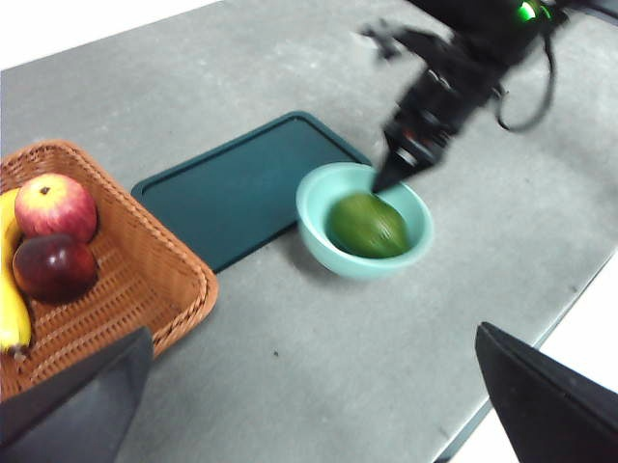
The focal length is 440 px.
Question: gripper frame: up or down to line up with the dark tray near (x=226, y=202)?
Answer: down

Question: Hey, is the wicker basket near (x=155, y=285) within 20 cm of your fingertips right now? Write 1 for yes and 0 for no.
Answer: 0

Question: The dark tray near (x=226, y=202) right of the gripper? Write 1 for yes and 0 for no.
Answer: 0

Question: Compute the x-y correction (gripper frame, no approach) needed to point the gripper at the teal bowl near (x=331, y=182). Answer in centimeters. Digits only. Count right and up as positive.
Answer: +1.4, -3.9

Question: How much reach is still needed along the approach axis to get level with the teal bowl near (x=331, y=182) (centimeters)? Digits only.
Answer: 33.3

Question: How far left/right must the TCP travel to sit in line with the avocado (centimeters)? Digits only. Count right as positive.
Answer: +4.6

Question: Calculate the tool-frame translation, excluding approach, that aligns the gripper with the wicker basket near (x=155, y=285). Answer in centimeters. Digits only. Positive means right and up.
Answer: -15.8, -12.8

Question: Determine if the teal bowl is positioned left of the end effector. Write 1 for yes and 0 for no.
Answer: 0

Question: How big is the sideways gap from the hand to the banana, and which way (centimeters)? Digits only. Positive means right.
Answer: -25.2

